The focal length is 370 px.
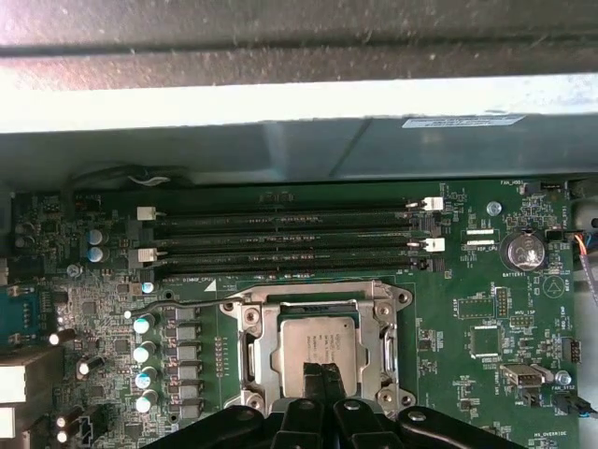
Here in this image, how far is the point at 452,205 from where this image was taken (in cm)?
20.1

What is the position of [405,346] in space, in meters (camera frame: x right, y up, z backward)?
(0.058, -0.064, -0.200)

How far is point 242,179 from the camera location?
197 millimetres

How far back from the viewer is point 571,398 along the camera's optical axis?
19.9 centimetres

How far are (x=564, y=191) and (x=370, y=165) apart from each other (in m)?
0.124

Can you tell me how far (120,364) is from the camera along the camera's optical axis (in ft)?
0.646

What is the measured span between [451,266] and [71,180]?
0.624 ft

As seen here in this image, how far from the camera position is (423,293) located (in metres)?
0.201

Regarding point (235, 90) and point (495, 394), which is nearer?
point (235, 90)

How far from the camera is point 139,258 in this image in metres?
0.177

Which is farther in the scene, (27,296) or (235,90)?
(27,296)

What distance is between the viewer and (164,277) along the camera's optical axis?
19.4 centimetres

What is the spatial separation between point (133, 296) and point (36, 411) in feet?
0.233

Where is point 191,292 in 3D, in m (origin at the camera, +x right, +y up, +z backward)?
(-0.058, -0.034, -0.198)

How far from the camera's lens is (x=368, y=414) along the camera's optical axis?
105 mm

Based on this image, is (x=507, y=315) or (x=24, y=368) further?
(x=507, y=315)

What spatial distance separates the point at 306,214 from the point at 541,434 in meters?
0.178

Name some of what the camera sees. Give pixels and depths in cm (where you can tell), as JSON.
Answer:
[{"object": "coin battery", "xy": [523, 252], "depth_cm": 19.6}, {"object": "cpu cover", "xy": [376, 354], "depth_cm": 19.2}, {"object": "case wall", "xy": [280, 141]}, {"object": "thin wire lever", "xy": [178, 303]}]
